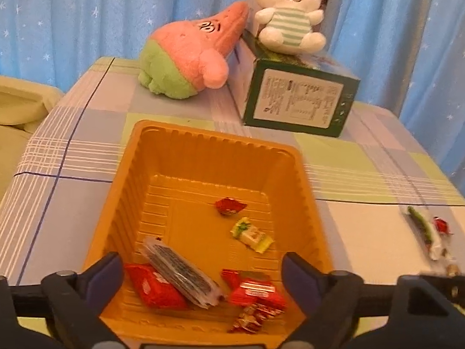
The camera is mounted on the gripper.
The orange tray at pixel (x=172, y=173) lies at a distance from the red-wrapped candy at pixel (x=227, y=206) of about 9 centimetres.
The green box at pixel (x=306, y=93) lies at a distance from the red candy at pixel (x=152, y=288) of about 43 centimetres.
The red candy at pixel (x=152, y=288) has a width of 3 centimetres.
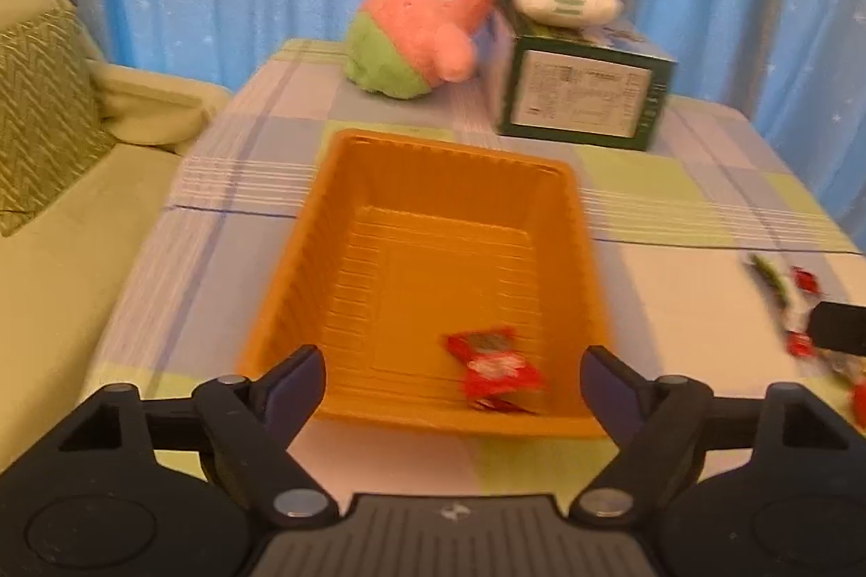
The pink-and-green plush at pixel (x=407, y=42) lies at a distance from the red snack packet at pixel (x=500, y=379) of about 43 centimetres.
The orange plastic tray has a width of 21 centimetres.
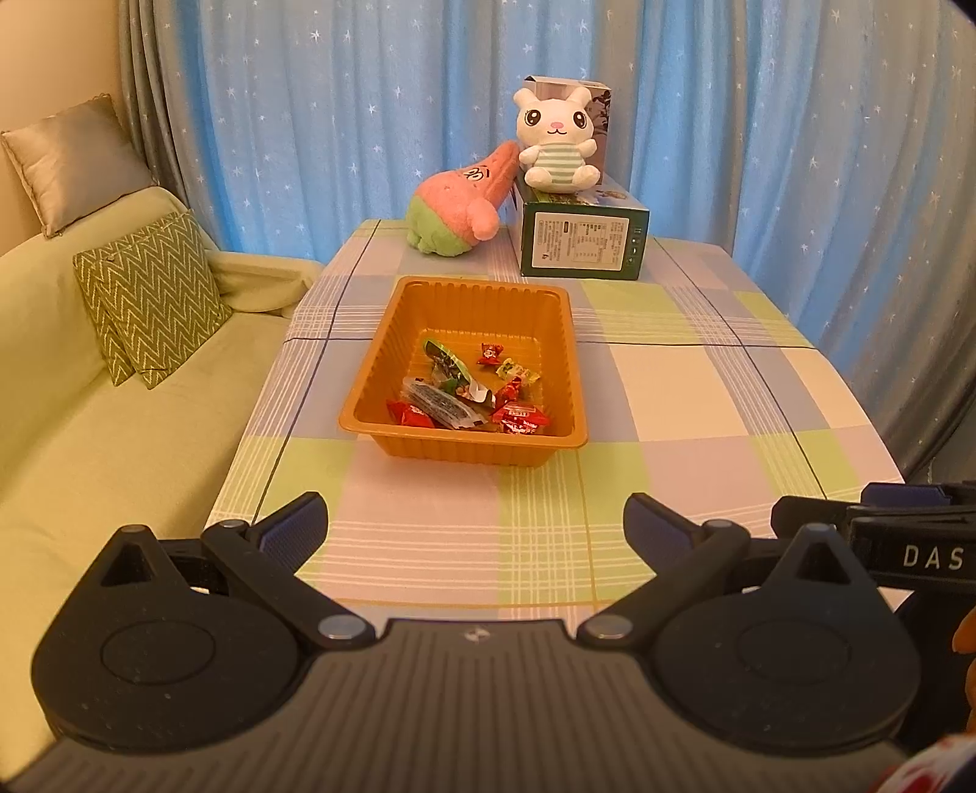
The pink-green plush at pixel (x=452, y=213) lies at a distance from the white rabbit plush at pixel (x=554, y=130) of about 21 centimetres.
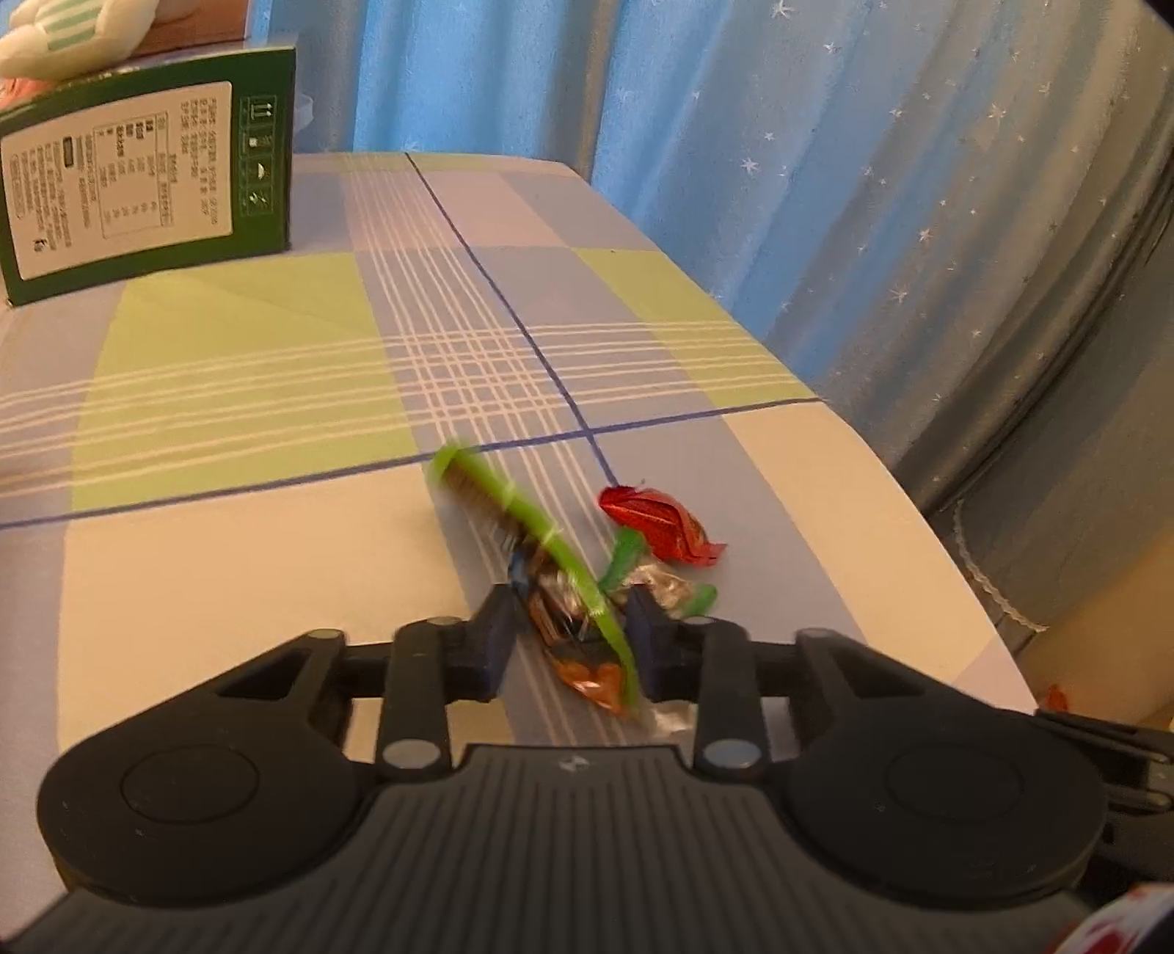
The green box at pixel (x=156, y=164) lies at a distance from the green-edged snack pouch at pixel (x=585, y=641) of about 32 centimetres.
